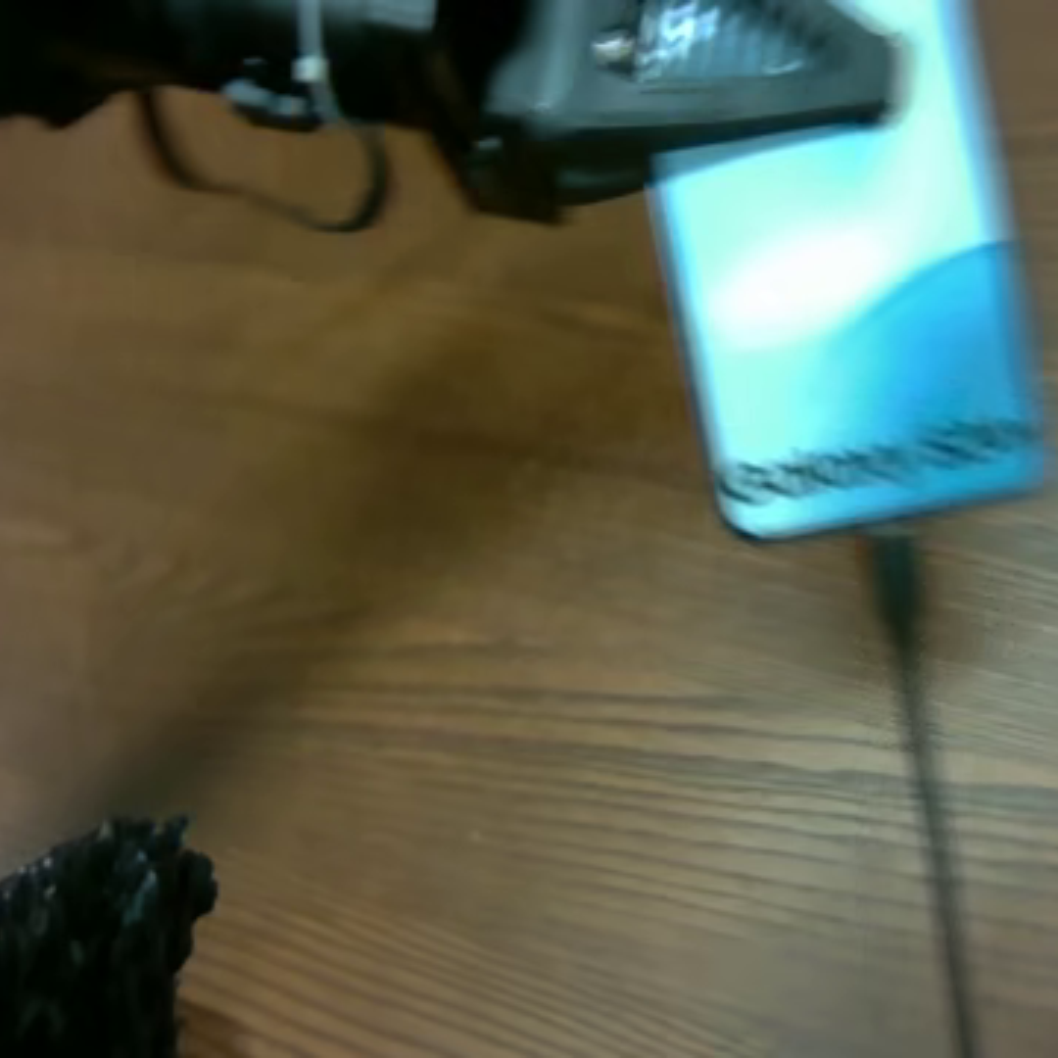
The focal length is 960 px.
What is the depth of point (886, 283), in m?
0.213
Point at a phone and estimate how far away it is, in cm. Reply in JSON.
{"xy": [833, 230], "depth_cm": 21.5}
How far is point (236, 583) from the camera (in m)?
0.463
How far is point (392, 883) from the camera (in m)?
0.399
